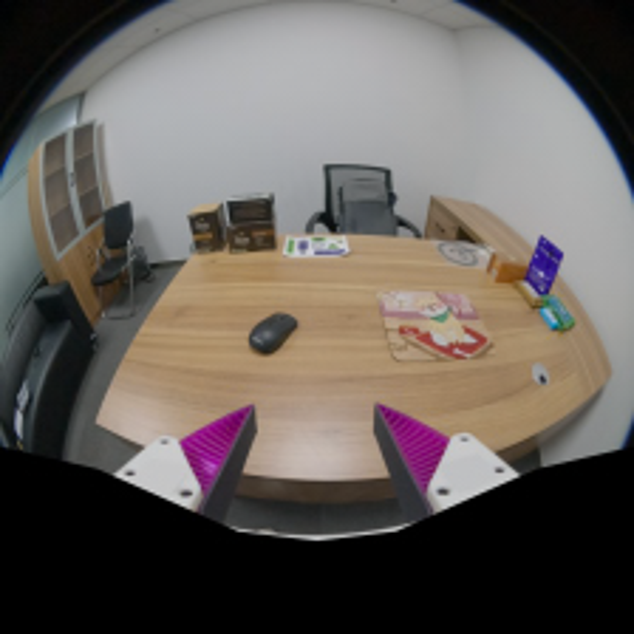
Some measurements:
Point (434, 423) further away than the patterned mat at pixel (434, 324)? Nope
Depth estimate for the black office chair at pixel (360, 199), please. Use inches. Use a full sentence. In this image, the depth of the black office chair at pixel (360, 199) is roughly 49.8 inches.
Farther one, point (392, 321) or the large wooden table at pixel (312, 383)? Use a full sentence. Checking point (392, 321) against the large wooden table at pixel (312, 383), the farther from the camera turns out to be point (392, 321).
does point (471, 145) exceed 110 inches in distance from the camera Nope
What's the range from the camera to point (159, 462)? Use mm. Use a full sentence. Looking through the camera, point (159, 462) is about 73 millimetres away.
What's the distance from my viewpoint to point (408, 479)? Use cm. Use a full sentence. Measured from the camera, point (408, 479) is 7.9 centimetres away.
